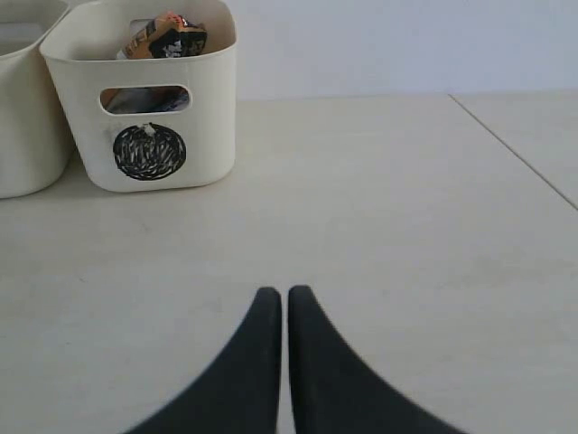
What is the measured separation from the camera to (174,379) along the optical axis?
0.973ft

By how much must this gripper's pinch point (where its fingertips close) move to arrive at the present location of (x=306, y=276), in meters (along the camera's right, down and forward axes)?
(0.016, 0.033, 0.254)

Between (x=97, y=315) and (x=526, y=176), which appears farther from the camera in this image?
(x=526, y=176)

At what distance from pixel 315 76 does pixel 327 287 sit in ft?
1.270

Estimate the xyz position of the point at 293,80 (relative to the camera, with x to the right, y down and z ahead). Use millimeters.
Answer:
(9, -174, 658)

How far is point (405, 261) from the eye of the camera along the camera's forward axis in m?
0.390

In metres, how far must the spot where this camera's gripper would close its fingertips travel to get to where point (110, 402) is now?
0.220

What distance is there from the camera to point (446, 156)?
1.765ft

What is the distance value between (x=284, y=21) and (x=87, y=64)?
1.022 feet

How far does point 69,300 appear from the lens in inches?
13.75

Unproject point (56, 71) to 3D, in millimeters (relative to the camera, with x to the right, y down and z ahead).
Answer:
(-199, -109, 386)

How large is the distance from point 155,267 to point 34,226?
13.6 cm

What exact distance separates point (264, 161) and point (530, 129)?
1.191 ft

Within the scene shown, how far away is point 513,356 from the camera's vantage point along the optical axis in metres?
0.315

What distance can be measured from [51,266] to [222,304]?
154mm

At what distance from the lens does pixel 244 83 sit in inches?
25.72

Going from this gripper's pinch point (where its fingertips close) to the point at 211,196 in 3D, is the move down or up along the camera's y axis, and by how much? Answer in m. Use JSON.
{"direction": "up", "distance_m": 0.034}

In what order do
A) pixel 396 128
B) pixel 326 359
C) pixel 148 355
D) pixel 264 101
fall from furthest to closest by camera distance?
pixel 264 101 → pixel 396 128 → pixel 148 355 → pixel 326 359

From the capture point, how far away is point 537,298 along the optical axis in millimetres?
358

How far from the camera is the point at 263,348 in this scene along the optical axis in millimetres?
85

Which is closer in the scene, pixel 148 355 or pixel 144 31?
pixel 148 355

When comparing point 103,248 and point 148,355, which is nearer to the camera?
point 148,355

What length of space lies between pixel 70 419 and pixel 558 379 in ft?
1.036

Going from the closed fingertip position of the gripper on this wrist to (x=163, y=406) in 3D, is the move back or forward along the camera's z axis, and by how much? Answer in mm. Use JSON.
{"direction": "forward", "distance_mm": 162}

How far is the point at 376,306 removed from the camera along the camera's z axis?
34.9 centimetres

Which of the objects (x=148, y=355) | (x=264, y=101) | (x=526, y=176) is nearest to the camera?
(x=148, y=355)

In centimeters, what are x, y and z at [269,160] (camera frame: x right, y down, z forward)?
(-2.2, -4.6, 52.7)
